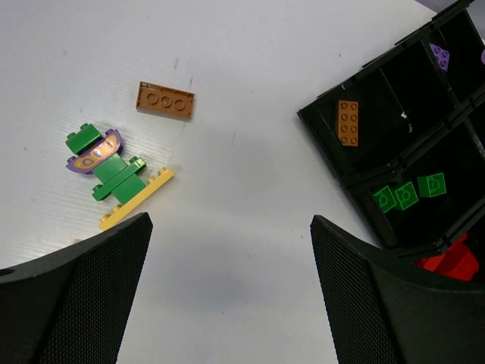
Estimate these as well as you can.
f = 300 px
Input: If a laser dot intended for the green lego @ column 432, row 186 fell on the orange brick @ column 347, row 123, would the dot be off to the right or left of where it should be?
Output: left
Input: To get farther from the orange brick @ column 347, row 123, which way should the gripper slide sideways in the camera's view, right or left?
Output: left
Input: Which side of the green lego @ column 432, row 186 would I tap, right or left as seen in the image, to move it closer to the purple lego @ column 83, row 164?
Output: right
